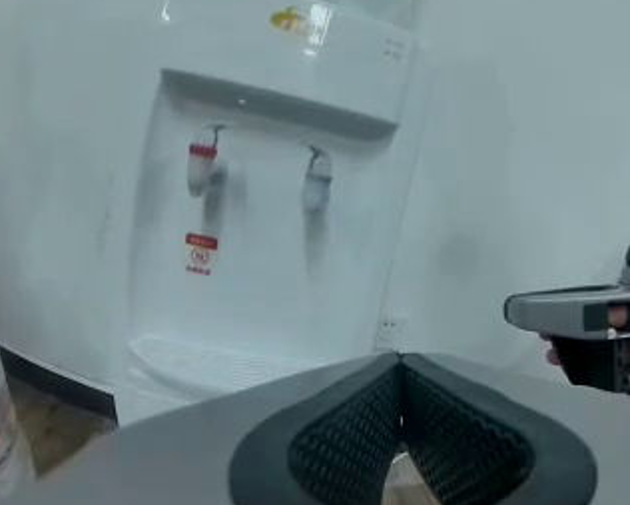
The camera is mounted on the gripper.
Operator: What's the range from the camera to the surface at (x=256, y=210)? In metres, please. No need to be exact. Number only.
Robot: 0.32
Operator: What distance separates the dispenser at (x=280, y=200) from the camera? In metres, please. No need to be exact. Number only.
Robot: 0.32
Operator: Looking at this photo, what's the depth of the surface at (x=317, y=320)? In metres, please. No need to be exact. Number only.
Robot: 0.35
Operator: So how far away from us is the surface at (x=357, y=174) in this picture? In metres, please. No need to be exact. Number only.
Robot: 0.31
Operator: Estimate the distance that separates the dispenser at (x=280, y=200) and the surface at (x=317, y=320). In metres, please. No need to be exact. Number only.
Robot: 0.14
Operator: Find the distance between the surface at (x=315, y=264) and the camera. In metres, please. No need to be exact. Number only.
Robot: 0.34
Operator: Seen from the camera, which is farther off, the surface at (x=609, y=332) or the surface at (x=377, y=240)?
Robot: surface at (x=377, y=240)
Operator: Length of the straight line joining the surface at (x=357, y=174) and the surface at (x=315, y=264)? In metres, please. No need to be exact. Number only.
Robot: 0.11
